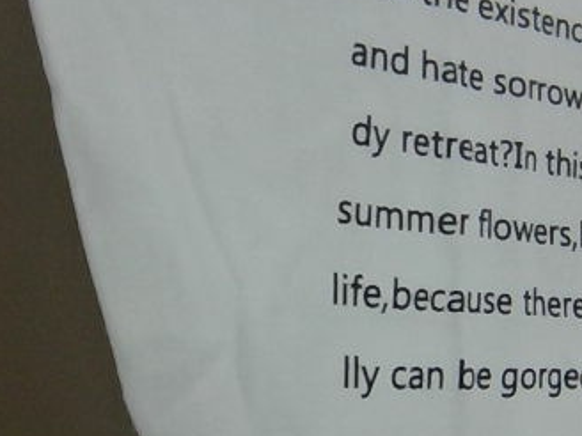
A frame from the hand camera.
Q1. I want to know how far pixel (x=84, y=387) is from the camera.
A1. 7.4 in.

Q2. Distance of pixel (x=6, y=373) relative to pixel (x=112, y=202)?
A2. 1.8 in.

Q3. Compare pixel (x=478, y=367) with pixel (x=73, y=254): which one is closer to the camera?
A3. Pixel (x=73, y=254).

